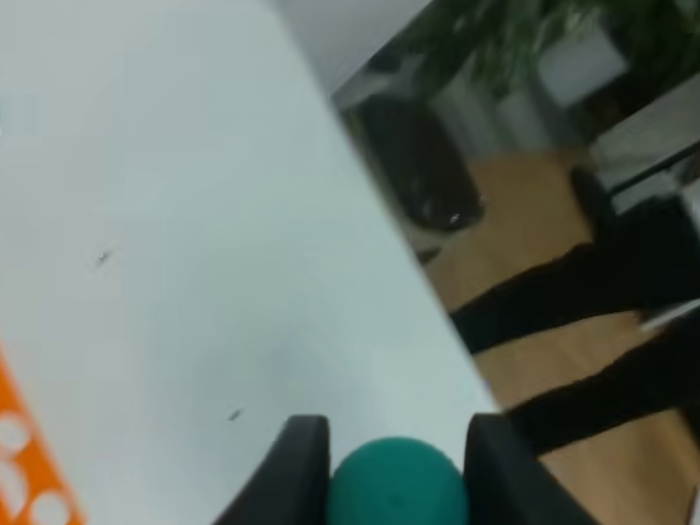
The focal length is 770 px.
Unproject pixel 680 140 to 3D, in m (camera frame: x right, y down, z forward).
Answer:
(1.652, -0.608, 3.864)

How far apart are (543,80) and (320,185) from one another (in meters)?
3.671

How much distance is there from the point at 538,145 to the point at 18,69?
3.441 meters

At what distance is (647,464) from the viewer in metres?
2.822

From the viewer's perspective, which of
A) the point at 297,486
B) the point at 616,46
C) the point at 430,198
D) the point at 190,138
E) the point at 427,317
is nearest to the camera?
the point at 297,486

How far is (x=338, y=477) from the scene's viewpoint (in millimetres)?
110

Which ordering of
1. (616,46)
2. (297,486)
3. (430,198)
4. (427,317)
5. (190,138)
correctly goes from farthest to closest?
1. (616,46)
2. (430,198)
3. (427,317)
4. (190,138)
5. (297,486)

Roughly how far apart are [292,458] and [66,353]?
0.342 m

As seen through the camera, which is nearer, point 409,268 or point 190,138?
point 190,138

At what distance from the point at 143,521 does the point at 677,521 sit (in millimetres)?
2838

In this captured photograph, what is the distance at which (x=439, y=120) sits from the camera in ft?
5.188

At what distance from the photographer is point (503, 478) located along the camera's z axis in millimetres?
97

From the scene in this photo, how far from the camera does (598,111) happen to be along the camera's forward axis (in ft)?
13.639

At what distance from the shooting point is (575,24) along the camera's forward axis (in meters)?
1.538

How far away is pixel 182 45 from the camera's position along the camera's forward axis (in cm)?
62.5

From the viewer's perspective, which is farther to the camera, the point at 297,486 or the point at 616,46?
the point at 616,46

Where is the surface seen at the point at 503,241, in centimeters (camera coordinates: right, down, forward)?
(56.6, -7.8, 284.7)

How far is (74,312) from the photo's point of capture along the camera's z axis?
0.430 meters

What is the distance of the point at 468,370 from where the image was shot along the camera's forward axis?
71.5 centimetres

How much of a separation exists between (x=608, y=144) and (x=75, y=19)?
3910 millimetres

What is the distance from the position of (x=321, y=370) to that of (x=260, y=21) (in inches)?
14.14

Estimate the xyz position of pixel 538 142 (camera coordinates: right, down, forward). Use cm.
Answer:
(91.1, -58.1, 373.0)

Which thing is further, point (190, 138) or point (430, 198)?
point (430, 198)
